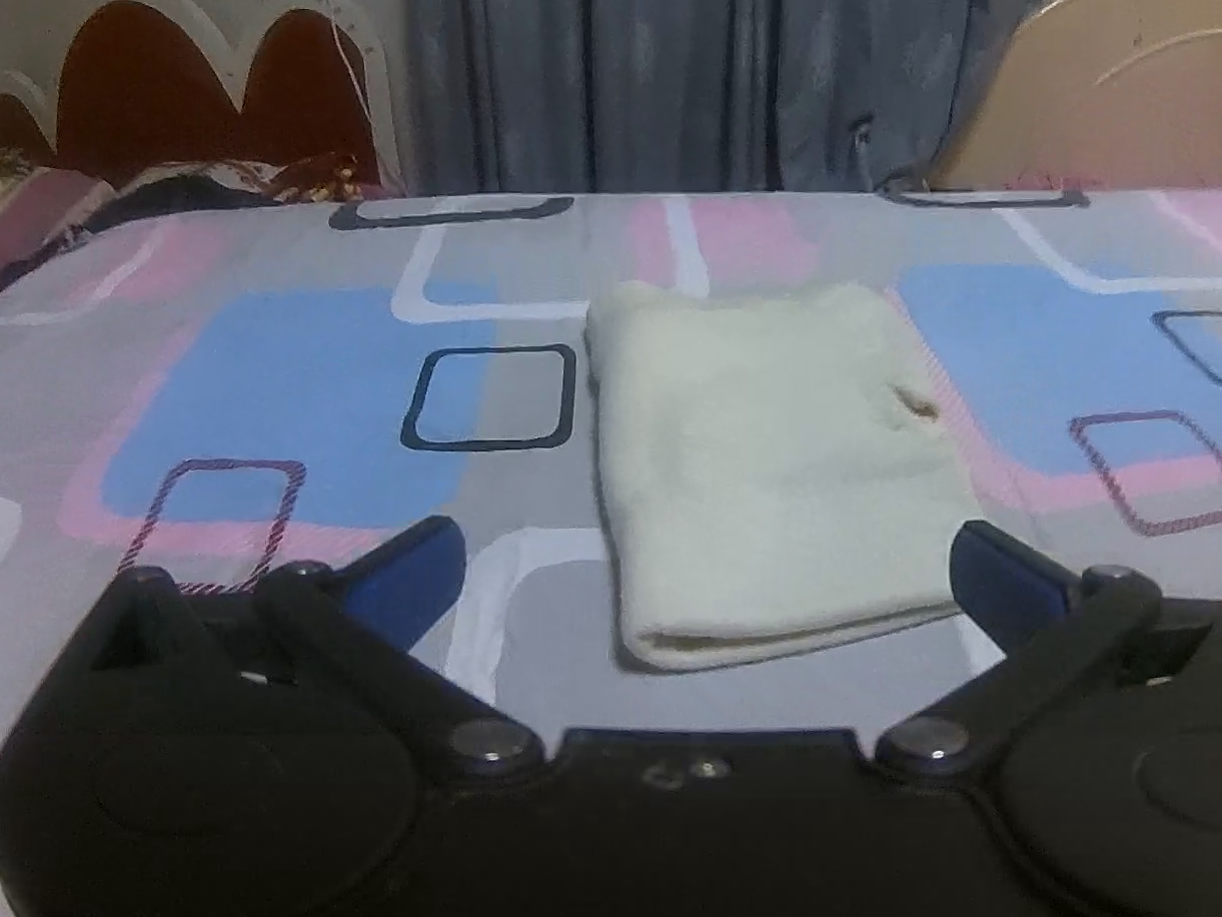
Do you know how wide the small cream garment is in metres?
0.18
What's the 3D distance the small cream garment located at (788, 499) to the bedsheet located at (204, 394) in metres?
0.39
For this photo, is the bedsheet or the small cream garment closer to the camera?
small cream garment
